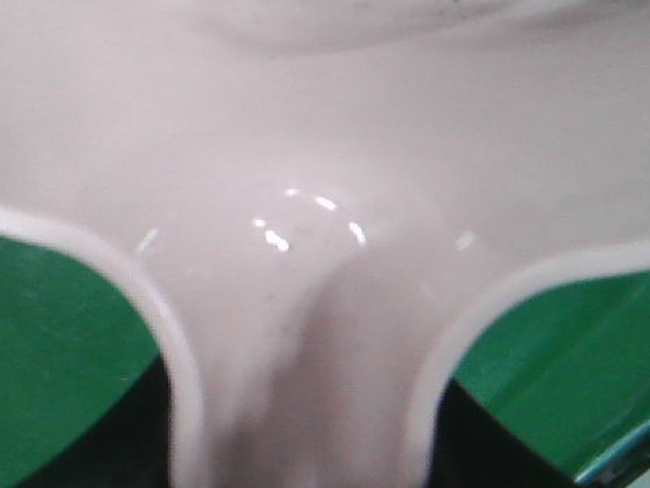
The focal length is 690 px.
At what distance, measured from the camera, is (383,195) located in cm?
12.1

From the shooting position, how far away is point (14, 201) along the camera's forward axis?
12.2 cm

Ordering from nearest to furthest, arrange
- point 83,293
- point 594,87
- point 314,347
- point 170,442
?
point 170,442 < point 314,347 < point 594,87 < point 83,293

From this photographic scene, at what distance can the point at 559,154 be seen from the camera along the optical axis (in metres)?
0.121

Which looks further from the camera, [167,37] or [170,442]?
[167,37]

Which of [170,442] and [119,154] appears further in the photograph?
[119,154]

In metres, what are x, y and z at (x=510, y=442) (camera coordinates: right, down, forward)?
(0.021, 0.023, 0.083)

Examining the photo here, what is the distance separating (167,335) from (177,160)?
0.036m

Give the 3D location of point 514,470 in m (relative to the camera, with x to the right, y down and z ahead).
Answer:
(0.020, 0.024, 0.077)

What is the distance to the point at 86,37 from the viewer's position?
0.428 feet

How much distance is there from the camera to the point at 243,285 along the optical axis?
0.111 meters

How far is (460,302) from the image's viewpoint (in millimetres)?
118

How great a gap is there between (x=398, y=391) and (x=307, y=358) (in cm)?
1.5

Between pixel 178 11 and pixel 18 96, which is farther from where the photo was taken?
pixel 178 11

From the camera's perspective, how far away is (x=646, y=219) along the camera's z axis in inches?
4.84

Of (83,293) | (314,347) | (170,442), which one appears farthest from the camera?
(83,293)

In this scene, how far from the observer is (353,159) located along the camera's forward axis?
0.126 m

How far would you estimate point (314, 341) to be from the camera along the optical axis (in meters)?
0.105

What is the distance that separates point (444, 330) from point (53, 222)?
0.076m

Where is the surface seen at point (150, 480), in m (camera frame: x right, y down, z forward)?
(-0.017, 0.024, 0.071)

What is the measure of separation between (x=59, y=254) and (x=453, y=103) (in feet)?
0.326

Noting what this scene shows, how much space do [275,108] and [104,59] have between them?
0.112 feet

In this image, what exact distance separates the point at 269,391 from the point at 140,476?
0.031 m
